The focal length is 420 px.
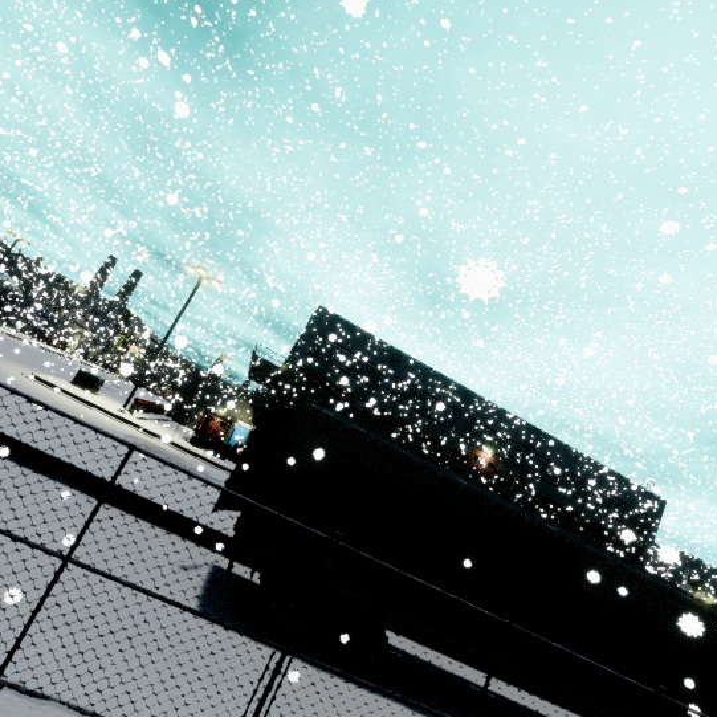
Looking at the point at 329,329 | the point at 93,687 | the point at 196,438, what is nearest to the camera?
the point at 93,687

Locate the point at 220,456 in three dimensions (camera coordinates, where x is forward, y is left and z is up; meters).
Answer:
(26.58, 8.91, -6.42)

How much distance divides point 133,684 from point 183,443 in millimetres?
22540

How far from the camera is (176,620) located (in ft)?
19.9

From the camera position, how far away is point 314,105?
8201 mm

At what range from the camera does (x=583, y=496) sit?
42712 mm

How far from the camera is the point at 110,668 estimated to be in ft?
12.9

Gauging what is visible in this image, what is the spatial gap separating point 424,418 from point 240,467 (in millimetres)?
32026

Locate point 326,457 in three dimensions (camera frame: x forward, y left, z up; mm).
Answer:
(7489, 584, -1814)

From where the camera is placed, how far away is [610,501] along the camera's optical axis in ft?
142

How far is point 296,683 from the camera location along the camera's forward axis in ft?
19.9

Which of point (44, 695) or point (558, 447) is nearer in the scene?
point (44, 695)

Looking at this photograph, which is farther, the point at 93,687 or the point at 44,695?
the point at 93,687

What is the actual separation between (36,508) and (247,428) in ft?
111

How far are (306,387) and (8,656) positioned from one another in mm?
33306

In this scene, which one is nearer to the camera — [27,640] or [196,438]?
[27,640]

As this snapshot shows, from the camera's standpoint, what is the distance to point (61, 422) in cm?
1483

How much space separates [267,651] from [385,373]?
3177cm

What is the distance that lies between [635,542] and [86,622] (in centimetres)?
5125

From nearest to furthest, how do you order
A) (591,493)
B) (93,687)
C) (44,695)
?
(44,695) < (93,687) < (591,493)

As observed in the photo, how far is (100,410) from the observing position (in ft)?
72.9

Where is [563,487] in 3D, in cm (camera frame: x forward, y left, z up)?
(4229, -2018, -1291)

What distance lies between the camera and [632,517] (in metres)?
43.9
